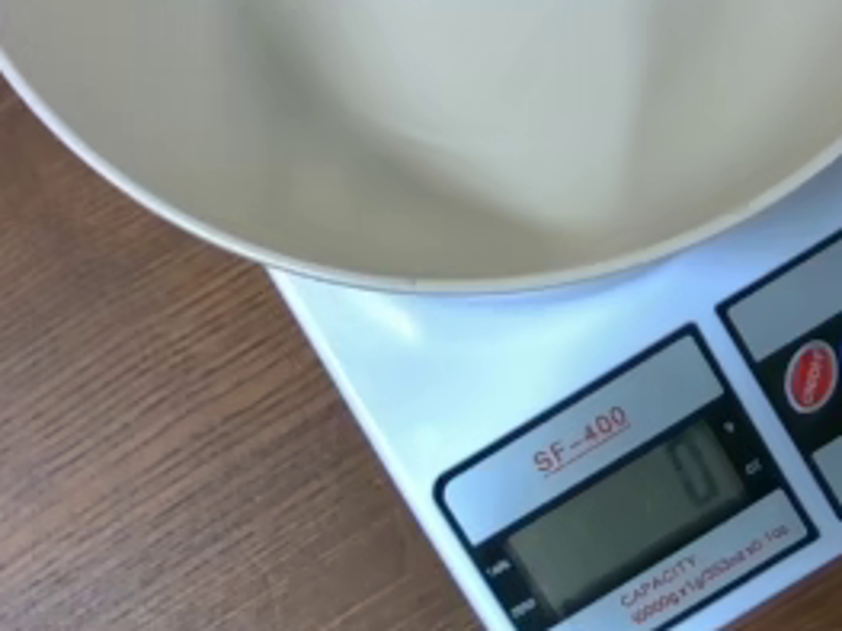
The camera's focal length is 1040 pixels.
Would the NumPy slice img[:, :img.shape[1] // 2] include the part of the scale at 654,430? No
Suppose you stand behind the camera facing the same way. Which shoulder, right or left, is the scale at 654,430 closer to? Right
